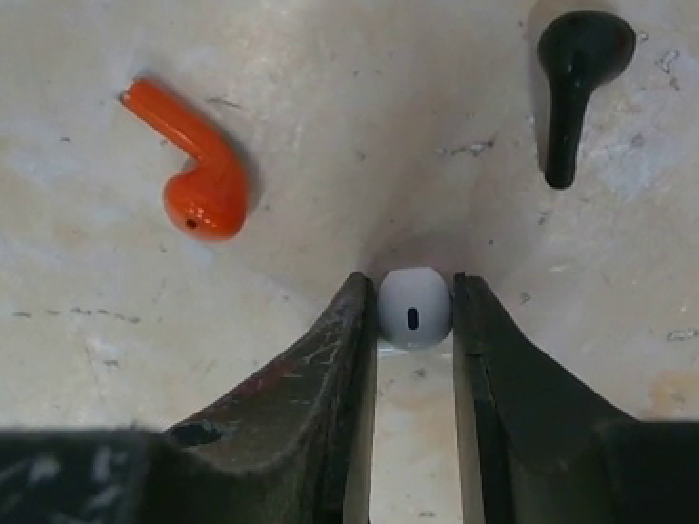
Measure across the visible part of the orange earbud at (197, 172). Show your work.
Physical size ~ 2.9 cm
Edge pixels: (164, 90), (224, 239)
Size in the image = sqrt((224 - 164)**2 + (239 - 90)**2) = 161 px
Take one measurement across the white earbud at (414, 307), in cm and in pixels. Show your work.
Physical size ~ 1.5 cm
Edge pixels: (414, 269), (414, 349)
Size in the image = 349 - 269 = 80 px
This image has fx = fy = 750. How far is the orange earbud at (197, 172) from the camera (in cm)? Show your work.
Distance = focal length * physical size / size in the image = 750 * 2.9 / 161 = 13.5 cm
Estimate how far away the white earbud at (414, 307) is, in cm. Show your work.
Distance = focal length * physical size / size in the image = 750 * 1.5 / 80 = 14.1 cm
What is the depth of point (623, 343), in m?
0.157
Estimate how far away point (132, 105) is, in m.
0.131
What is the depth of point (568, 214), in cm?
14.6
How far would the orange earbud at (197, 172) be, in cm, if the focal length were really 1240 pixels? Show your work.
Distance = focal length * physical size / size in the image = 1240 * 2.9 / 161 = 22.3 cm
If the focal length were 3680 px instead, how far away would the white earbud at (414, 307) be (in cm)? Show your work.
Distance = focal length * physical size / size in the image = 3680 * 1.5 / 80 = 69.0 cm
